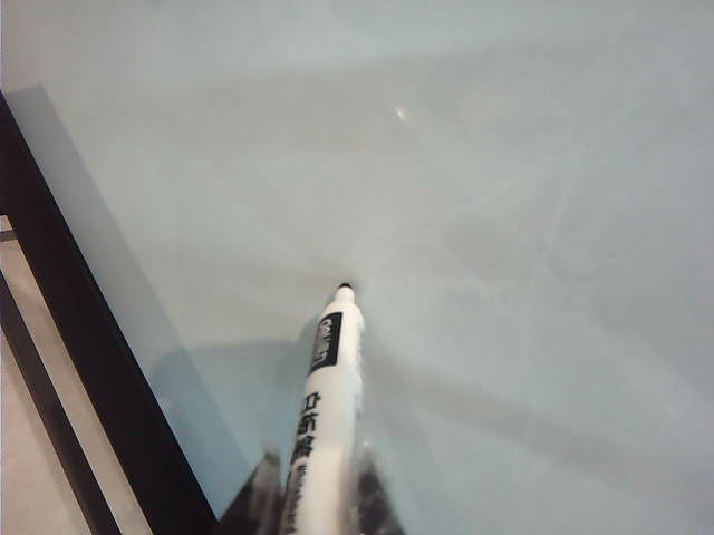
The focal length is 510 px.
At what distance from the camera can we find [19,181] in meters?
0.411

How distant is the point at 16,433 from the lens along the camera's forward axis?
42.3cm

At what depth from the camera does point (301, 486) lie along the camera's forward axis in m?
0.088

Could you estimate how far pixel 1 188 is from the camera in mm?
410

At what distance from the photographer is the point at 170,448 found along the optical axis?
1.126ft

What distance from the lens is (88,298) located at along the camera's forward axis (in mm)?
380

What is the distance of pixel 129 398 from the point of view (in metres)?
0.355

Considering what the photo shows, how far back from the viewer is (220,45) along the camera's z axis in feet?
0.800

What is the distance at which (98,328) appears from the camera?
0.372 m
